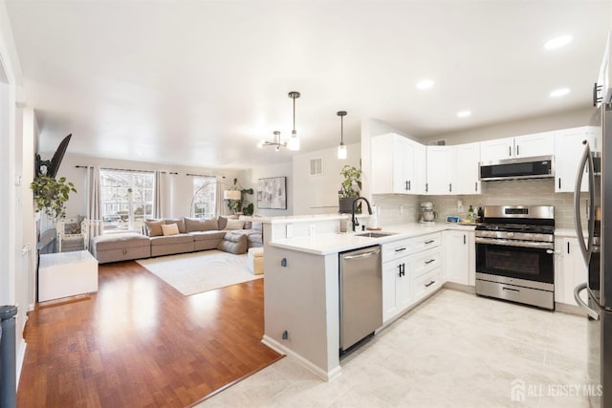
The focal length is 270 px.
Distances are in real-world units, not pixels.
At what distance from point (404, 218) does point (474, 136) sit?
1.68 metres

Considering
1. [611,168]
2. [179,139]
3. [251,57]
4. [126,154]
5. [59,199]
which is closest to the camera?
[611,168]

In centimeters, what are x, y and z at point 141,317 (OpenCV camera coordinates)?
(-186, 128, 307)

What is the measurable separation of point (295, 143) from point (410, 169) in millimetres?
1810

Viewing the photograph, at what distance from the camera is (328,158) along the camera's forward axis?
5.91 m

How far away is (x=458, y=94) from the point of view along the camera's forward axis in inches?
118

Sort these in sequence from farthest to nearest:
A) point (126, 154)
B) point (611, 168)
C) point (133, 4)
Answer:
point (126, 154), point (133, 4), point (611, 168)

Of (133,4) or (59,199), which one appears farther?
(59,199)

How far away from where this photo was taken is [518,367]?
2.09m

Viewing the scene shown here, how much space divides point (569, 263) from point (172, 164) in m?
8.86

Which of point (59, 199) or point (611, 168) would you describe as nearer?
point (611, 168)

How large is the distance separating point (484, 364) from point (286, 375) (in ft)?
5.04

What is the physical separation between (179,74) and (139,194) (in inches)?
255

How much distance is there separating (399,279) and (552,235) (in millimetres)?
1888

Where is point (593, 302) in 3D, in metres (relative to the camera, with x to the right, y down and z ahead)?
(1.54, 0.53, 1.46)

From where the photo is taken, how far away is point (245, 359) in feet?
7.34

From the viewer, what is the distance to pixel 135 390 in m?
1.89

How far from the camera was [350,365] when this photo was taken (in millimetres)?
2135

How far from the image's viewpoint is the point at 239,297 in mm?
3699

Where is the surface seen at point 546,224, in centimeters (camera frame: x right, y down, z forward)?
(311, 26, 353)

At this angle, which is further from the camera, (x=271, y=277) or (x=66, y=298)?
(x=66, y=298)

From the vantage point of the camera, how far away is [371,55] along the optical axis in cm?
224

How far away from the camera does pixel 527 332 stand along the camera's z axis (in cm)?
264
